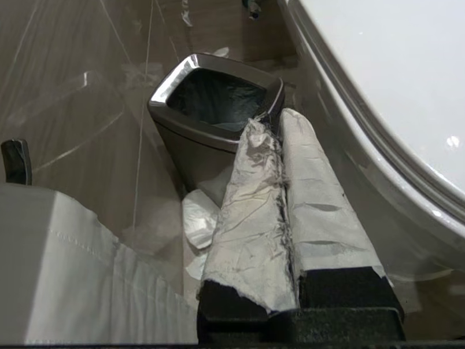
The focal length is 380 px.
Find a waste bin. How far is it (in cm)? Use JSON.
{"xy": [214, 92], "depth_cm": 79.6}
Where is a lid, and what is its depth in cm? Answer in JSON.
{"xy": [459, 29], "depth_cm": 48.1}
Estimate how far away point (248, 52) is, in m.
1.177
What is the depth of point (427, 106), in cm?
42.8
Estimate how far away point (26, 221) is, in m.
0.200
